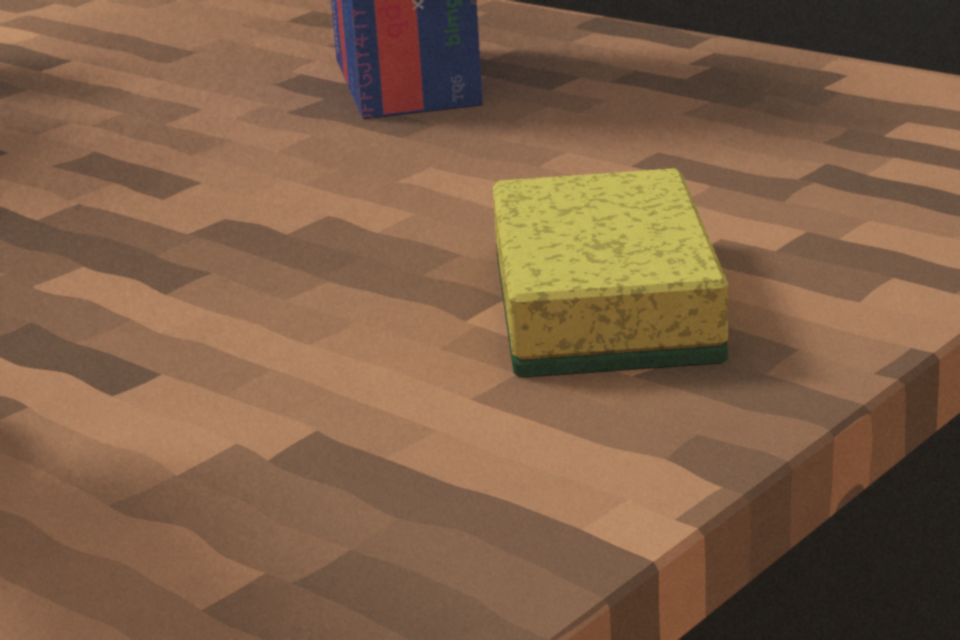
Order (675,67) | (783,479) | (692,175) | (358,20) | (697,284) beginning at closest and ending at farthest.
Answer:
(783,479) → (697,284) → (692,175) → (358,20) → (675,67)

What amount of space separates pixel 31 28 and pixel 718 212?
46.7 centimetres

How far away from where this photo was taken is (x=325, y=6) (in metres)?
1.024

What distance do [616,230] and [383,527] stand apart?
15.9cm

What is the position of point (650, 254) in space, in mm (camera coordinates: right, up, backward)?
(55, 21, -606)

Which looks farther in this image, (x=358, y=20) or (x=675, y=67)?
(x=675, y=67)

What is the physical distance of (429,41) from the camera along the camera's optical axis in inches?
32.76

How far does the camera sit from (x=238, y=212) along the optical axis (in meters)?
0.744

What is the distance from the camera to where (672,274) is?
591 millimetres

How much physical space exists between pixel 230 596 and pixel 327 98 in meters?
0.423

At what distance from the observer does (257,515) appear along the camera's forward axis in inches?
20.69

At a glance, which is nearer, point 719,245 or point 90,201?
point 719,245

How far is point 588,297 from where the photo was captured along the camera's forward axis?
58.3cm

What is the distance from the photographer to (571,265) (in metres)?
0.602

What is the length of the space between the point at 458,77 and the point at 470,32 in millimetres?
21

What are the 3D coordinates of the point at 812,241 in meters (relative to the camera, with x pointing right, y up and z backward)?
(0.122, 0.029, -0.683)

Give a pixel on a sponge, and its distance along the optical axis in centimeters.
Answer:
(607, 274), 59.4 centimeters

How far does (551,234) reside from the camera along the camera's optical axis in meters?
0.627
